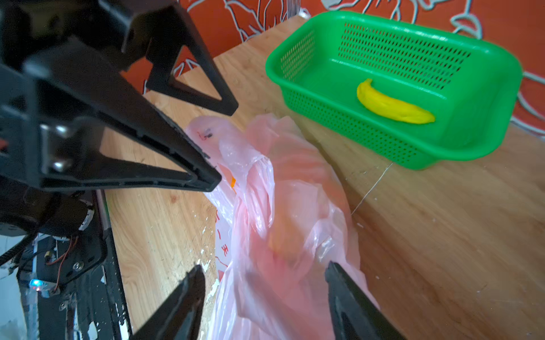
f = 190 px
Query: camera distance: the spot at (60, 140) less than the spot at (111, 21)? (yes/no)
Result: Yes
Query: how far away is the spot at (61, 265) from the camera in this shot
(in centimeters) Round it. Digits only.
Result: 32
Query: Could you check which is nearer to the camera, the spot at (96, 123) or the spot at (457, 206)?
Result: spot at (96, 123)
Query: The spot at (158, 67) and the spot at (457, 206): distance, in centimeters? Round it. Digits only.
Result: 43
